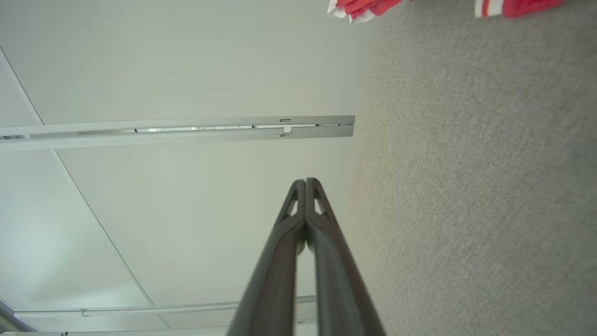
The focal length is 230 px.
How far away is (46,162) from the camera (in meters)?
0.74

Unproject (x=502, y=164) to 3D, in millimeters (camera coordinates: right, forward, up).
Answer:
(117, 130, 2)

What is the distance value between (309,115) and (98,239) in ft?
3.30

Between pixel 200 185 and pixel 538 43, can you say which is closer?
pixel 538 43

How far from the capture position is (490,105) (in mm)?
136

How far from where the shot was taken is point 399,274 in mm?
246

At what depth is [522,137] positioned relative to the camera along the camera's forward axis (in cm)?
11.8

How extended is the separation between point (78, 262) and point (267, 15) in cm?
129.6

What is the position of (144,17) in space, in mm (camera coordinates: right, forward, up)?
(-390, 566, 382)

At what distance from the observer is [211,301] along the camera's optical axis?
121.0cm

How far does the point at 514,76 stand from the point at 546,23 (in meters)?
0.03

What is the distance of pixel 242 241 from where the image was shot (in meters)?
1.00

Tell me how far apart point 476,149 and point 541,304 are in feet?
0.29

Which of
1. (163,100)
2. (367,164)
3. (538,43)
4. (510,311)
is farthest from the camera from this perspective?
(163,100)

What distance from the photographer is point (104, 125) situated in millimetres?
696

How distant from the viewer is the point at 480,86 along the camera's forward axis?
141mm

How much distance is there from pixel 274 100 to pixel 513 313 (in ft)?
2.23

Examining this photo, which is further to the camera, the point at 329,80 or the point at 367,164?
the point at 329,80

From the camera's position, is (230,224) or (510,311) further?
(230,224)

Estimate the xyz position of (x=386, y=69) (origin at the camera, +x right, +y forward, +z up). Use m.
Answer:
(0.102, 0.266, 0.114)

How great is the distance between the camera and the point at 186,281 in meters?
1.11

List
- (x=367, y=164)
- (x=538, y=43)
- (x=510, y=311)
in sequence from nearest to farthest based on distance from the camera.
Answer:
(x=538, y=43) → (x=510, y=311) → (x=367, y=164)

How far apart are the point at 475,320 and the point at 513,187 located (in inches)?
3.78
